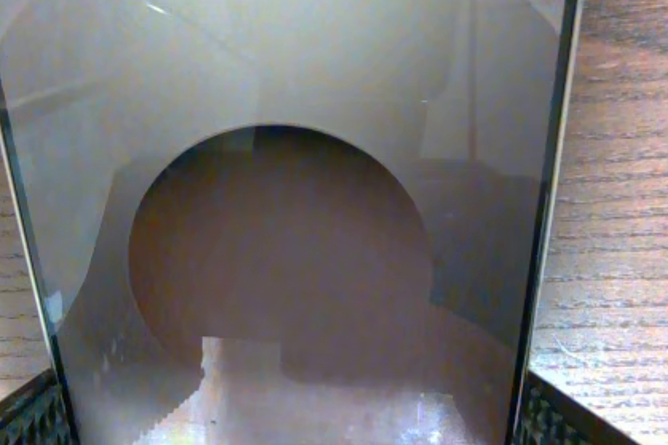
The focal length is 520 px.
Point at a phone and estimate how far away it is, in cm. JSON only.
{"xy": [279, 90], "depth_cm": 7.0}
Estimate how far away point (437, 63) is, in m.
0.068
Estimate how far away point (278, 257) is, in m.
0.079
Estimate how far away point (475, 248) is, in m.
0.078
